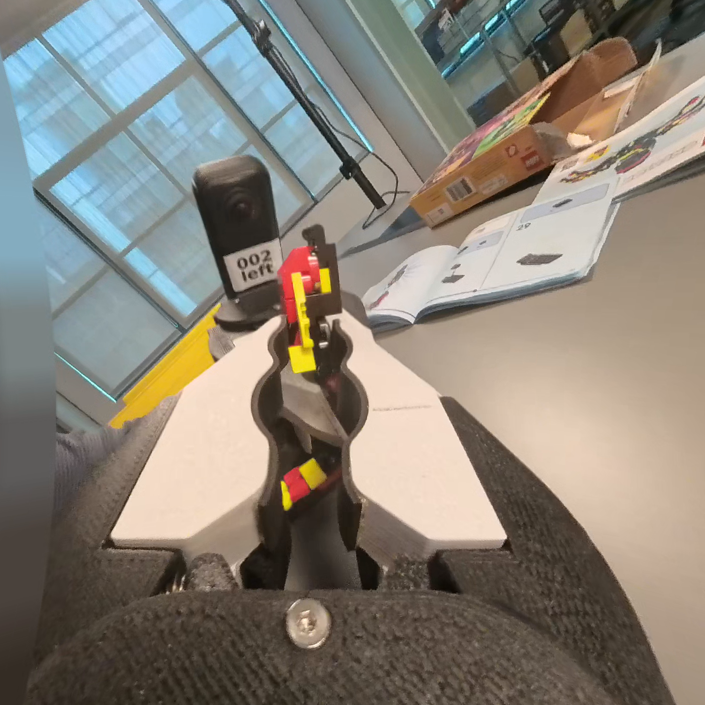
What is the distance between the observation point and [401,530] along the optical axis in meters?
0.07

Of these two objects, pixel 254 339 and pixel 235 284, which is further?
pixel 235 284

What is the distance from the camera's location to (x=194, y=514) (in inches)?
2.56

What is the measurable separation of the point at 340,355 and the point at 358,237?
0.71 metres

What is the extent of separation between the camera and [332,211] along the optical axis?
3290 mm

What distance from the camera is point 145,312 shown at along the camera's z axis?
272.4 cm

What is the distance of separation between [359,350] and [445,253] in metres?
0.29

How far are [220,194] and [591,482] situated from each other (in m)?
0.22

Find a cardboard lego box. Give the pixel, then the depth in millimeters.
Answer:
(514, 160), 384 millimeters

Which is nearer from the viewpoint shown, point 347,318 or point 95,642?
point 95,642

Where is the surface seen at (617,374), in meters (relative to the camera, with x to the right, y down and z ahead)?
(0.108, 0.009, 0.173)

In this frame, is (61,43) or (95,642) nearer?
(95,642)

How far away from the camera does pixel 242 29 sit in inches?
116.53

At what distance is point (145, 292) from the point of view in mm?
2705

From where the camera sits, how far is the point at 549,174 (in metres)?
0.36

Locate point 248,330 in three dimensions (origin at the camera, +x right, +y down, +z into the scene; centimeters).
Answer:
(-6.4, -1.4, 22.7)

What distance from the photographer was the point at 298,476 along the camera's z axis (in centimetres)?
15.2

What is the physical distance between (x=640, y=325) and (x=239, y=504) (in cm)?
19.0
